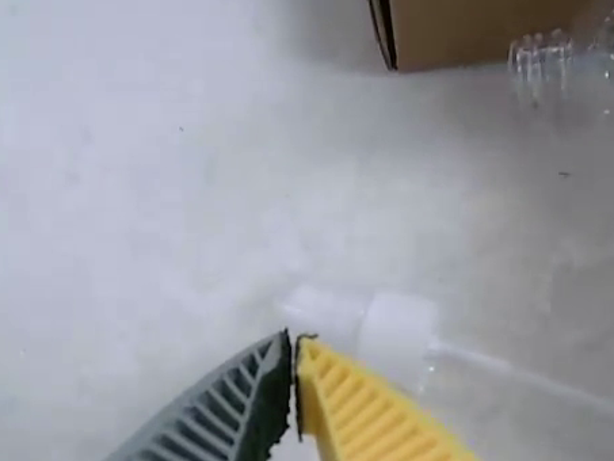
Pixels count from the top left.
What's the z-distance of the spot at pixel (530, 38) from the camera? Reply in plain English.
Depth: 7.4 inches.
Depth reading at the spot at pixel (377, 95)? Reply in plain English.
Roughly 7.9 inches.
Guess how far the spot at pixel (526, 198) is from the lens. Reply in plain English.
6.8 inches.
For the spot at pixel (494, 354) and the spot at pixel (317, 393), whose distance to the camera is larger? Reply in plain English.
It's the spot at pixel (494, 354).
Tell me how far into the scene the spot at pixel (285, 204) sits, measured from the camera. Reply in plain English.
Somewhere near 7.4 inches.
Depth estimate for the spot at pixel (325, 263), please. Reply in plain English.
6.9 inches, roughly.
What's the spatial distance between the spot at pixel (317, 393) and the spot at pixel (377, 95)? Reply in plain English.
Close to 4.5 inches.
